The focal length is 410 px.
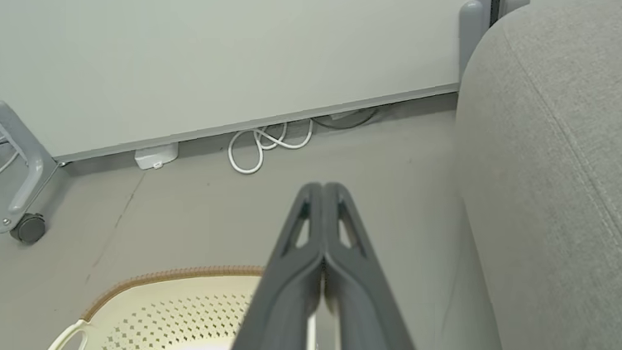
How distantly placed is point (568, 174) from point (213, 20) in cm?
63.6

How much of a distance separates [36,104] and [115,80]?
19.4 centimetres

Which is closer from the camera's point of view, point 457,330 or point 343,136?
point 457,330

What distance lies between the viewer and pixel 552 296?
26.0 centimetres

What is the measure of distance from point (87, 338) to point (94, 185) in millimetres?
561

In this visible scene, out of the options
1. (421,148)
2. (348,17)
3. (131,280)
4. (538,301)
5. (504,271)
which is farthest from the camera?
(421,148)

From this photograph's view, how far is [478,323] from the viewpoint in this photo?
53.8 cm

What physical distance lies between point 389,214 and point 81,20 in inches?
25.47

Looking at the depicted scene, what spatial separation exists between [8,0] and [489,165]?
82.1 centimetres

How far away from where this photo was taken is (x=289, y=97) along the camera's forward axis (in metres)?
0.833

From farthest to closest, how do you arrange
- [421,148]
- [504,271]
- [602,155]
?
[421,148] → [504,271] → [602,155]

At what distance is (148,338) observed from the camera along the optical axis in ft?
1.850

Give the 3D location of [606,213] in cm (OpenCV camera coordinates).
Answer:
(17.9, 2.4, 23.5)

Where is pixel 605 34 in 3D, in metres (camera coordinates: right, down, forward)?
(0.251, -0.121, 0.330)

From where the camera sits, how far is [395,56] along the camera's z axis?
2.517ft

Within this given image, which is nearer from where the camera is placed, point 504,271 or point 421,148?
point 504,271

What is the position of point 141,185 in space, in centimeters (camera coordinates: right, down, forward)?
(-38.5, 2.4, 92.6)

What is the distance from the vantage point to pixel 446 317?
556 millimetres

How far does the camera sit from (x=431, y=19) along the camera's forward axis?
0.718 metres

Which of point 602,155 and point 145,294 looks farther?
point 145,294

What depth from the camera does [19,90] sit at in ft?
2.711

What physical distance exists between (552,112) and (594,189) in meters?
0.082

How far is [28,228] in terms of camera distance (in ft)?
2.798
